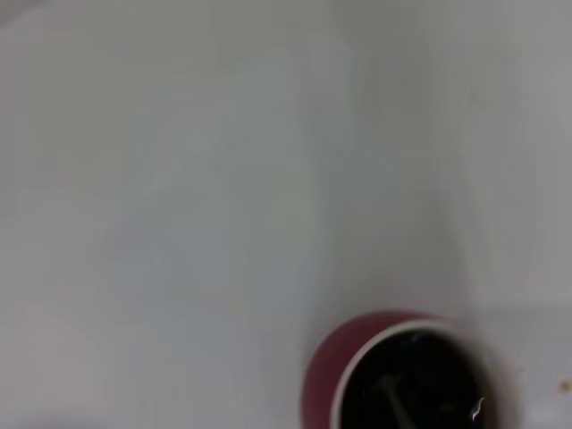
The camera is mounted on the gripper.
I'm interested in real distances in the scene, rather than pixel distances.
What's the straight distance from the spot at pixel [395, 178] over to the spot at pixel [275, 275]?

Looks like 0.092 m.

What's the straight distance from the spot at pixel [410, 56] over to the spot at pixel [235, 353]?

Looks like 0.207 m.

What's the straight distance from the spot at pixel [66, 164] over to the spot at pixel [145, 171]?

Looks like 0.044 m.

